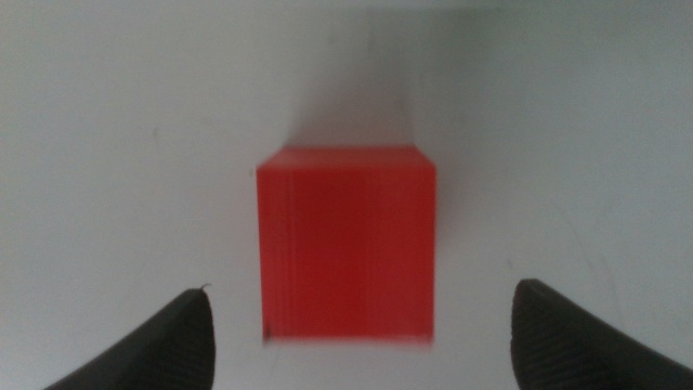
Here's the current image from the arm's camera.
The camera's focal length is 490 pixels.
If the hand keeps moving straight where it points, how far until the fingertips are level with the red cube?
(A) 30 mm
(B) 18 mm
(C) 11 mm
A
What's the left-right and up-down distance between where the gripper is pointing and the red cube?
Left: 4 mm, up: 19 mm
